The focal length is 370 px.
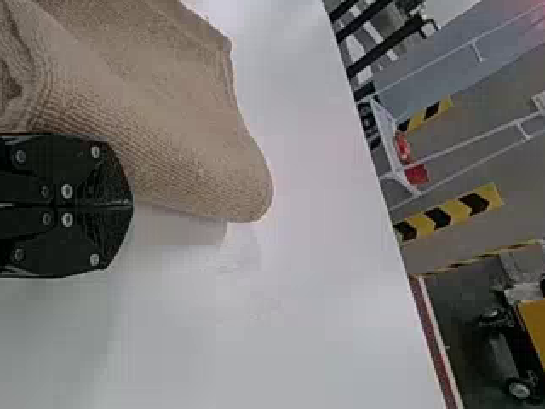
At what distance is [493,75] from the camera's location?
2058 mm

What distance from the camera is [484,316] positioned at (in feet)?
11.74

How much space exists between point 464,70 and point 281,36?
2.04 meters

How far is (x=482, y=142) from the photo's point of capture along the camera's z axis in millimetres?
1959

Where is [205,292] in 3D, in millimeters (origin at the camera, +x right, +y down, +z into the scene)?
(-46, 60, 251)

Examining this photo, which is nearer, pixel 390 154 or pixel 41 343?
pixel 41 343

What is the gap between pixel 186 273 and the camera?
0.809 feet

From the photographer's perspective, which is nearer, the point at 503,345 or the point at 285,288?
the point at 285,288

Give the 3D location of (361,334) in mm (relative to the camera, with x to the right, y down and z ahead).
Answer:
(88, 129, 369)

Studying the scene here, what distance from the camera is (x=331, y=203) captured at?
1.455ft

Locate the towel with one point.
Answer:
(169, 128)

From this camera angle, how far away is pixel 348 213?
463mm

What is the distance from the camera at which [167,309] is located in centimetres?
22.4

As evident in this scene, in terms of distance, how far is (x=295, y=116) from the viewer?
0.48 m

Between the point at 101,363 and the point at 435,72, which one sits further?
the point at 435,72

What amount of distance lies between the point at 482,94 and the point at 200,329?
7.494 ft

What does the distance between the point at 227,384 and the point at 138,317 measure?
0.07 meters

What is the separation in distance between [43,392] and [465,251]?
8.568 feet
